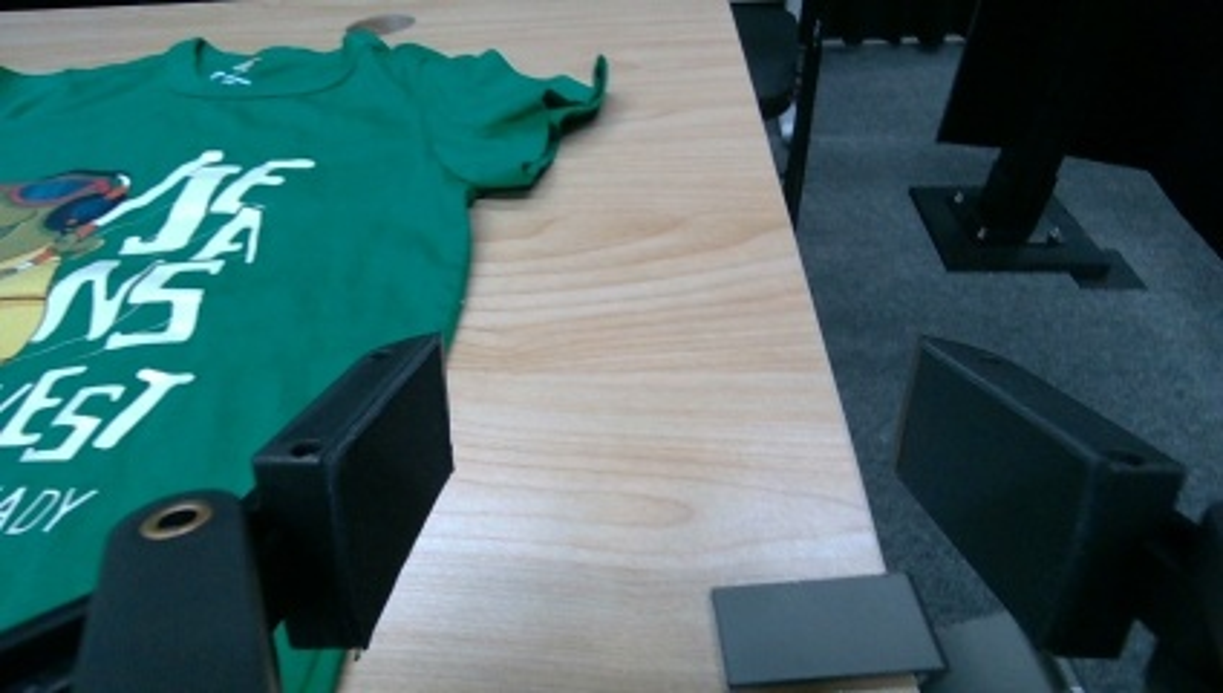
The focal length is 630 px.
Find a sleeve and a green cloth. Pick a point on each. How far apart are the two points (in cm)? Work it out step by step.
Sleeve: at (497, 114), depth: about 29.3 cm
Green cloth: at (240, 192), depth: about 27.9 cm
Difference in the image plane: about 11.9 cm
Depth difference = 29.3 - 27.9 = 1.4 cm
Straight-line distance = sqrt(difference in the image plane^2 + depth difference^2) = sqrt(11.9^2 + 1.4^2) = 12.0 cm
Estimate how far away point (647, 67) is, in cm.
36.1
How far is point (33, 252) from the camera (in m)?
0.254
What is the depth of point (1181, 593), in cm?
6.0
